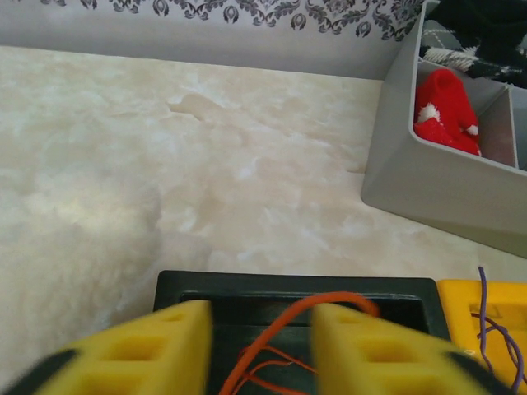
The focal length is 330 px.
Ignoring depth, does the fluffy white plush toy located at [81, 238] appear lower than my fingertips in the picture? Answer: No.
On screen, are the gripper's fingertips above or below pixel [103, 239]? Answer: Below.
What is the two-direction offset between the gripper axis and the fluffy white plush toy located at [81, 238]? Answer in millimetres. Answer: 118 millimetres to the left; 44 millimetres down.
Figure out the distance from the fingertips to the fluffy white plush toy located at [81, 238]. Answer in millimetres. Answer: 167 millimetres.
